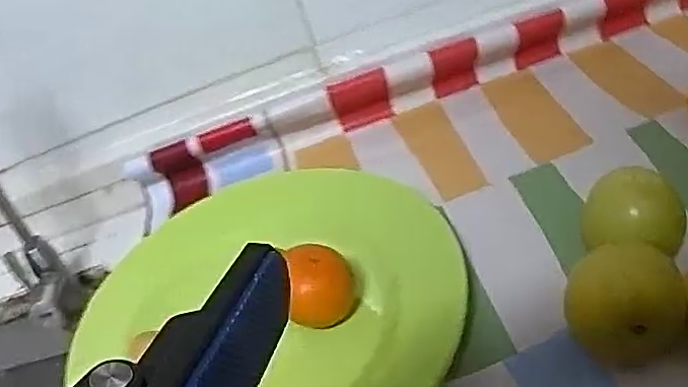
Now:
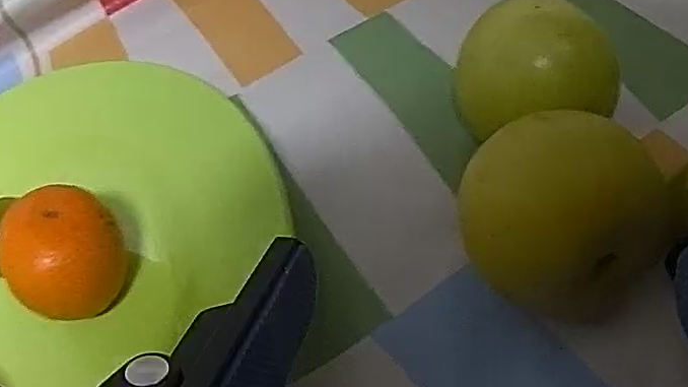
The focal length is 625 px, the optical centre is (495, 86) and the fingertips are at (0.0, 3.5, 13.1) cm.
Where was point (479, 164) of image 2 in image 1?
[580, 267]
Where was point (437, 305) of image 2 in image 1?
[545, 349]
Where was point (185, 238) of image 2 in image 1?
[395, 297]
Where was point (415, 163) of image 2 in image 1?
[553, 266]
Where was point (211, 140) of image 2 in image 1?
[422, 235]
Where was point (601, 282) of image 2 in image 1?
[636, 343]
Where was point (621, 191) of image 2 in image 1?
[643, 290]
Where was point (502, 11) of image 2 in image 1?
[614, 176]
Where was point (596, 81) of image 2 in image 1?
[664, 228]
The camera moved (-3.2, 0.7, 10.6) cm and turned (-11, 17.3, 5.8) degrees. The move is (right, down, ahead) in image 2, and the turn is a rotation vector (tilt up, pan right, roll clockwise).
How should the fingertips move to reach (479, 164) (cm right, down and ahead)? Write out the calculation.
In image 1: (580, 267)
Lens distortion: too large to triangulate
Depth ≈ 13.9 cm
Right of the camera = (x − centre x) × depth ÷ focal length = (479 − 495) × 13.9 ÷ 625 = -0.4 cm
Down from the camera = (y − centre y) × depth ÷ focal length = (164 − 86) × 13.9 ÷ 625 = 1.7 cm
Offset = (right, down, depth) − fingertips = (-0.4, 1.7, 13.9) − (0.0, 3.5, 13.1) = (-0.4, -1.8, 0.8) cm
If I closed now, would that point be between the fingertips? maybe
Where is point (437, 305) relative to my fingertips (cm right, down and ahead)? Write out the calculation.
In image 1: (545, 349)
Lens distortion: too large to triangulate
Depth ≈ 15.6 cm
Right of the camera ≈ -1.5 cm
Down from the camera ≈ 5.7 cm
Offset = (right, down, depth) − fingertips = (-1.5, 5.7, 15.6) − (0.0, 3.5, 13.1) = (-1.5, 2.2, 2.5) cm
If I closed now, would that point be between the fingertips? no
